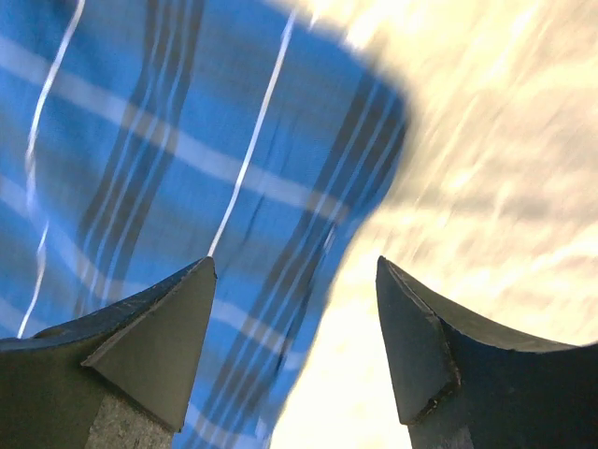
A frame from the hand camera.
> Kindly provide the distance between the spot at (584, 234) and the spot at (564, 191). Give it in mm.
About 30 millimetres, straight-line.
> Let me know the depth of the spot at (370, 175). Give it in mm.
Its depth is about 223 millimetres.
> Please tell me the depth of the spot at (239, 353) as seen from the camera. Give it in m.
About 0.278 metres from the camera.
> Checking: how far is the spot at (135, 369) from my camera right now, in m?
The camera is 0.083 metres from the spot at (135, 369).
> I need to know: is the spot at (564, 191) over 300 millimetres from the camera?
no
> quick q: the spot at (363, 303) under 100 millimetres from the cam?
no
